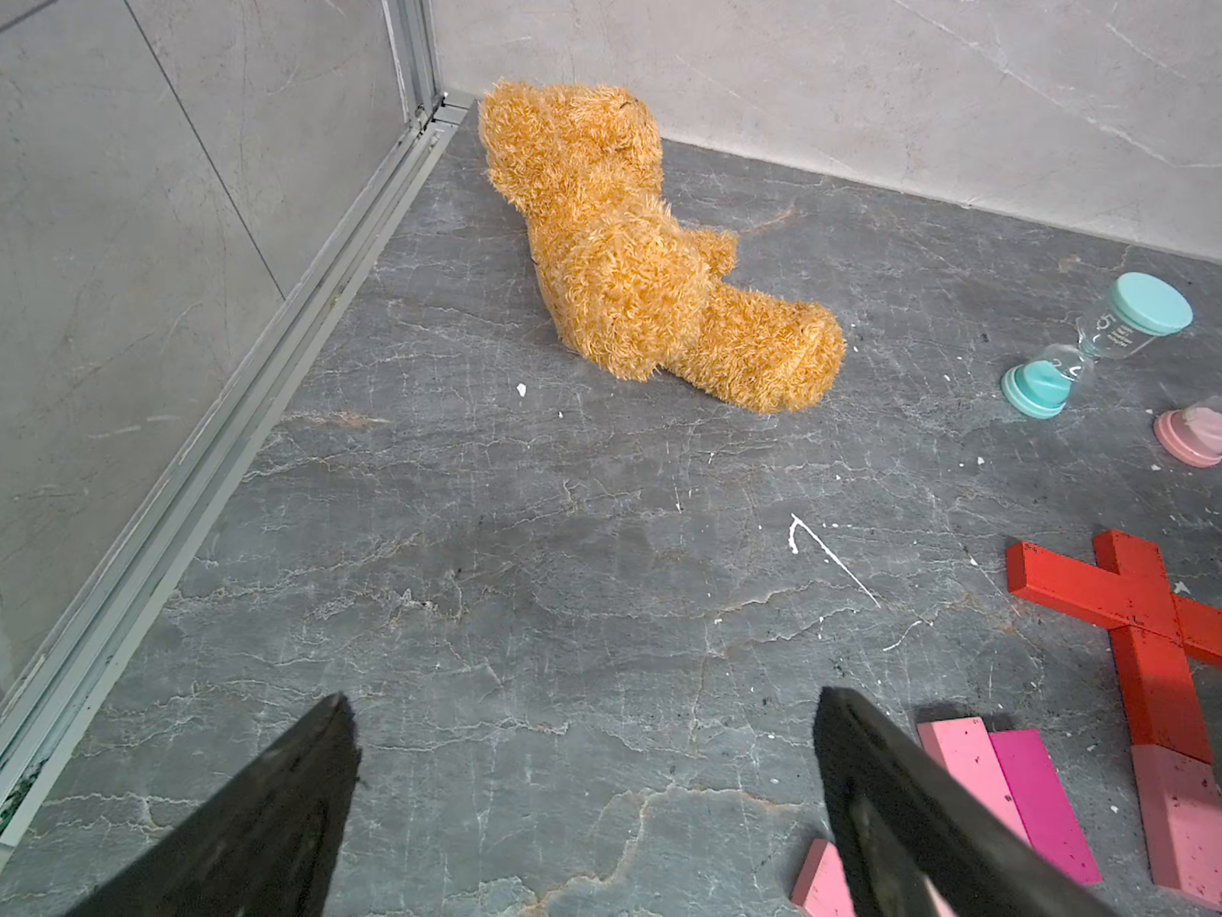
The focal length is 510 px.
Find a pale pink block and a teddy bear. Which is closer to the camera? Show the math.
Pale pink block: at (1191, 857), depth: about 24.3 cm
Teddy bear: at (646, 307), depth: about 21.8 cm
Compare the depths: 21.8 < 24.3
Closer to the camera: teddy bear
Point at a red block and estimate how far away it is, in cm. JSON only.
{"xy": [1165, 714], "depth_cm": 27.3}
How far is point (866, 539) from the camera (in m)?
0.32
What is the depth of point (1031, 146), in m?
0.48
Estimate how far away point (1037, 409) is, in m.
0.38
